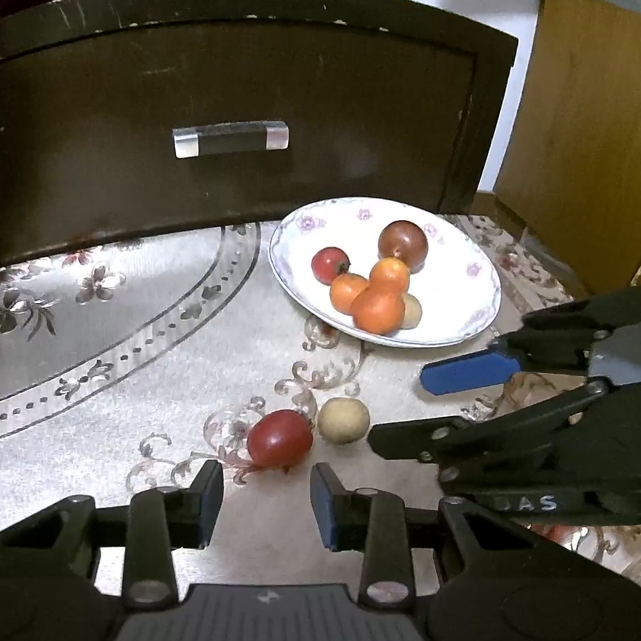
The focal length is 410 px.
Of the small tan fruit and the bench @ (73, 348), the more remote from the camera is the bench.
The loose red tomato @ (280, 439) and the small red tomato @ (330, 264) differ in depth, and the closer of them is the loose red tomato.
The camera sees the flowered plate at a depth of 11 inches.
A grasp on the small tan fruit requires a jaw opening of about 1 inch.
